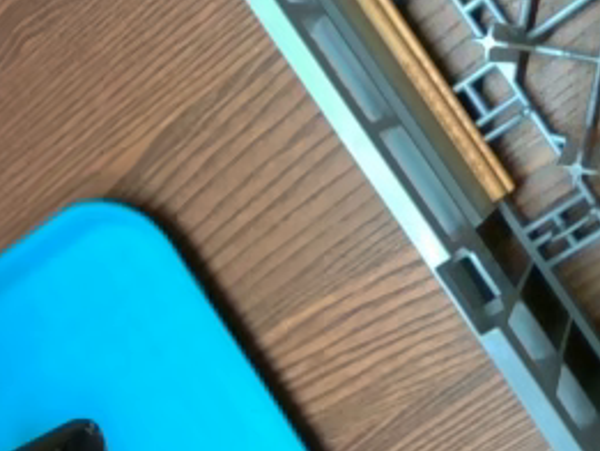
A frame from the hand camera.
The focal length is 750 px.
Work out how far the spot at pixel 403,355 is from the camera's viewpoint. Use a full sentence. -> The spot at pixel 403,355 lies at roughly 38.8 centimeters from the camera.
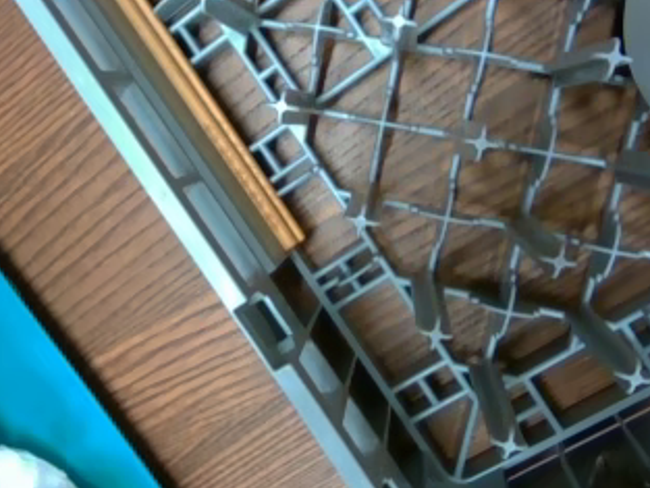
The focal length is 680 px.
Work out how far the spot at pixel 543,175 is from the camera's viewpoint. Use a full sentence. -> The spot at pixel 543,175 lies at roughly 33.9 centimeters from the camera.
